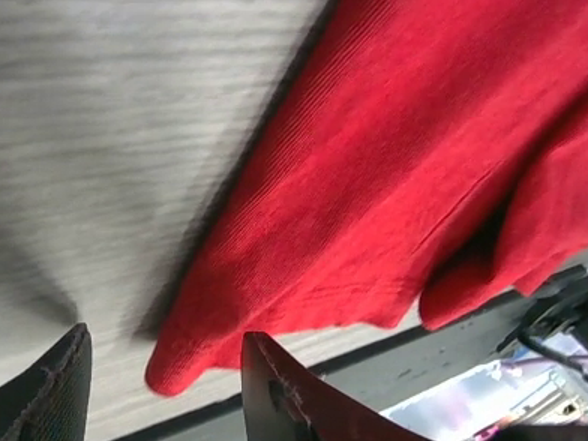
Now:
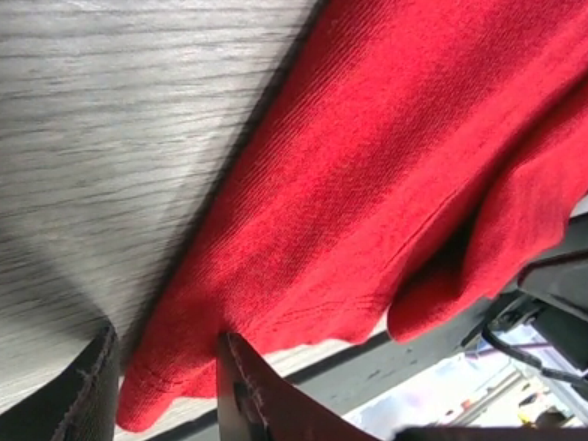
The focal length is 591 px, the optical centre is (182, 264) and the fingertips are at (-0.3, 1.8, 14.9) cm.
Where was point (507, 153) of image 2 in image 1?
[543, 134]
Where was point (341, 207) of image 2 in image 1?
[373, 173]
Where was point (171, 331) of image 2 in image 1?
[204, 291]
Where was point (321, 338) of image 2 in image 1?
[351, 320]
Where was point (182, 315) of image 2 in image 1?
[215, 275]
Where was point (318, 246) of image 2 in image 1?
[350, 213]
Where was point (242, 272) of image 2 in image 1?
[274, 234]
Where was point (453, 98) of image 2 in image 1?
[486, 65]
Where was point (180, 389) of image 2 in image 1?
[211, 355]
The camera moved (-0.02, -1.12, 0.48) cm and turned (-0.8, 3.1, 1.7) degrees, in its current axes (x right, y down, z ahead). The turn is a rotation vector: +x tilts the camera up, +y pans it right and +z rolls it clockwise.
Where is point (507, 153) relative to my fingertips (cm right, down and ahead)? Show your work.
In image 1: (543, 134)
Lens distortion: small
Corrected for the turn = (543, 134) rotated by (0.8, -3.1, -1.7) degrees = (498, 120)
Shift in y = 120 − 153 = -33 px
Pixels from centre = 120 − 264 = -144 px
Depth = (focal length × move down − pixels from centre × move ahead) ÷ shift = (591 × (-1.12) − (-144) × 0.48) ÷ (-33) = (-661.92 − (-69.12)) ÷ (-33) = -592.8 ÷ (-33) = 18.0 cm
Right of the camera = (x − centre x) × depth ÷ focal length = (507 − 182) × 18.0 ÷ 591 = 9.9 cm
Down from the camera = (y − centre y) × depth ÷ focal length = (153 − 264) × 18.0 ÷ 591 = -3.4 cm
From the fingertips = (right, down, depth) − fingertips = (9.9, -3.4, 18.0) − (-0.3, 1.8, 14.9) = (10.2, -5.2, 3.1) cm
Between the fingers? no
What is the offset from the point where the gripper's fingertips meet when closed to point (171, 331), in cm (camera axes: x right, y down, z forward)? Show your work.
In image 1: (204, 291)
Lens distortion: small
Corrected for the turn = (204, 291) rotated by (0.8, -3.1, -1.7) degrees = (173, 283)
Shift in y = 283 − 331 = -48 px
Pixels from centre = 283 − 264 = 19 px
Depth = (focal length × move down − pixels from centre × move ahead) ÷ shift = (591 × (-1.12) − 19 × 0.48) ÷ (-48) = (-661.92 − 9.12) ÷ (-48) = -671.04 ÷ (-48) = 14.0 cm
Right of the camera = (x − centre x) × depth ÷ focal length = (171 − 182) × 14.0 ÷ 591 = -0.3 cm
Down from the camera = (y − centre y) × depth ÷ focal length = (331 − 264) × 14.0 ÷ 591 = 1.6 cm
From the fingertips = (right, down, depth) − fingertips = (-0.3, 1.6, 14.0) − (-0.3, 1.8, 14.9) = (0.0, -0.2, -0.9) cm
Between the fingers? yes
